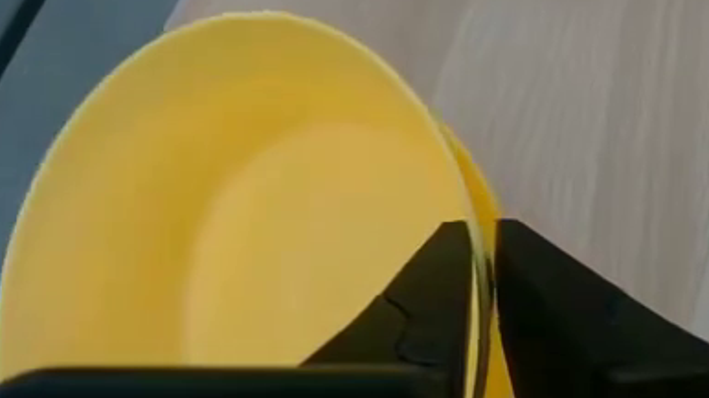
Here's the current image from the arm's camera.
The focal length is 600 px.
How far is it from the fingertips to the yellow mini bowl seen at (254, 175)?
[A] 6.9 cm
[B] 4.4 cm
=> A
